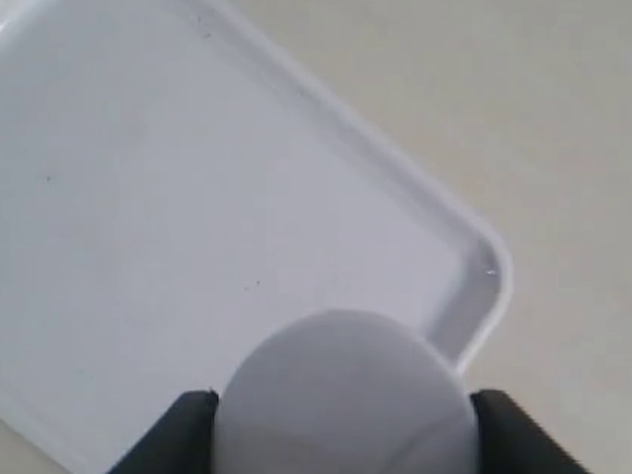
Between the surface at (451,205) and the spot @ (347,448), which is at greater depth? The surface at (451,205).
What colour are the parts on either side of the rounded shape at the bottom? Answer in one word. Black
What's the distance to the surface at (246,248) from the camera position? 33.7 centimeters.
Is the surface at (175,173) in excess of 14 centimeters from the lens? Yes.
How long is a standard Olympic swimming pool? A standard Olympic swimming pool is 50 metres long.
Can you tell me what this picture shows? A shallow white tray with a raised rim lies on a beige surface, with a pale rounded object in front of it between two dark parts at the bottom edge.
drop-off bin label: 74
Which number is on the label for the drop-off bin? The drop-off bin label is 74.
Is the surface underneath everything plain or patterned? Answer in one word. Plain
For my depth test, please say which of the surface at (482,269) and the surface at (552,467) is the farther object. The surface at (482,269).
